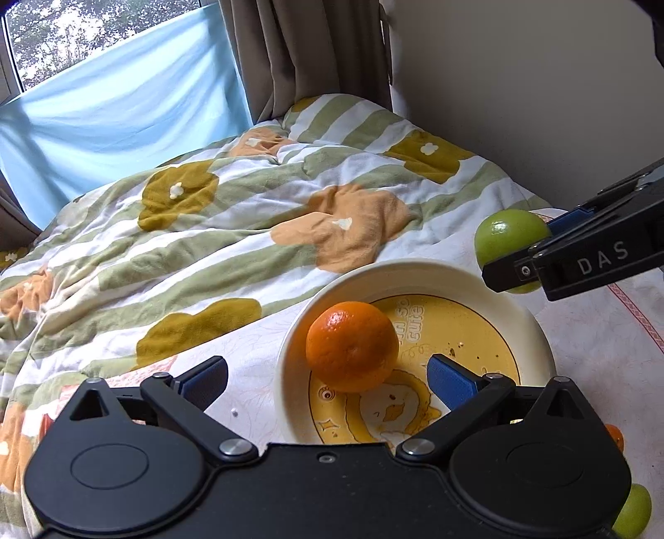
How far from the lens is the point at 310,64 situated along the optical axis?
2.912 feet

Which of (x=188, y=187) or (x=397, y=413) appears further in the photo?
(x=188, y=187)

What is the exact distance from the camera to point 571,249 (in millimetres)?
82

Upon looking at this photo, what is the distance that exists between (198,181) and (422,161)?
0.60m

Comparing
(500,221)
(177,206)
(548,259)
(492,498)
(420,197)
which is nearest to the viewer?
(492,498)

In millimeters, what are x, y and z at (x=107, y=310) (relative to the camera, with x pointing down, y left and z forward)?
(50, 494, 566)

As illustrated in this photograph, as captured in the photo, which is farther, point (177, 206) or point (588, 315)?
point (177, 206)

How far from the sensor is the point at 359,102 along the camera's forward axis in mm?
888

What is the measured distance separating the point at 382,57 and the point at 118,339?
1.34 metres

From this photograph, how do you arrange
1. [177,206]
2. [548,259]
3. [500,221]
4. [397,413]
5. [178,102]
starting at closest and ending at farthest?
[548,259] < [500,221] < [397,413] < [177,206] < [178,102]

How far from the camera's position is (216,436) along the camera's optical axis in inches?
2.56

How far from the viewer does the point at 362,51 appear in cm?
101.1

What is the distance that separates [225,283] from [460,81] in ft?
3.23

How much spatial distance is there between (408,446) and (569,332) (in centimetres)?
26.3

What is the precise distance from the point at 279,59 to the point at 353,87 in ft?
1.31

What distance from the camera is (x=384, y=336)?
197 millimetres

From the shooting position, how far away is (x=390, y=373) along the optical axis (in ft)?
0.67

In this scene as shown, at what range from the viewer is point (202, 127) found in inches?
44.65

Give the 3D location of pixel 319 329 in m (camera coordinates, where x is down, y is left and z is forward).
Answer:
(0.027, 0.005, 0.199)

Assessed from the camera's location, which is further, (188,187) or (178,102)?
(178,102)

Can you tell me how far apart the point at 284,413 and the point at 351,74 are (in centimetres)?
132.2

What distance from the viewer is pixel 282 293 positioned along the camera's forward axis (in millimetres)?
523

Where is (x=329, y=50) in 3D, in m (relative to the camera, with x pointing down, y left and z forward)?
(-0.892, -0.009, 0.913)
